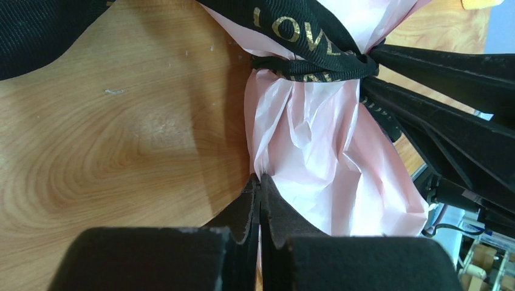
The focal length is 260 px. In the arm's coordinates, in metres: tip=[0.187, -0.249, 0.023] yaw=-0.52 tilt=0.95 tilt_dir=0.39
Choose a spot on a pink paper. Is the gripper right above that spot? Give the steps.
Pink paper: pixel (320, 147)
Where the gripper would land: (239, 170)
Offset right in the picture ≈ 0.022 m
Offset up in the picture ≈ 0.020 m
Picture right, in the arm's axes = (cos(yaw), sin(yaw)) = (cos(-0.52), sin(-0.52)) = (0.868, -0.497)
Picture up, in the arm's axes = (-sin(yaw), cos(yaw)) = (0.497, 0.868)
Move = offset right × picture right + offset up × picture up = 0.022 × (0.868, -0.497) + 0.020 × (0.497, 0.868) = (0.029, 0.006) m
New position = tip + move = (0.187, -0.249) + (0.029, 0.006) = (0.216, -0.243) m
Distance to move = √(0.029² + 0.006²) = 0.030 m
Lined up (within 0.02 m)? 0.030 ≥ 0.02, so no
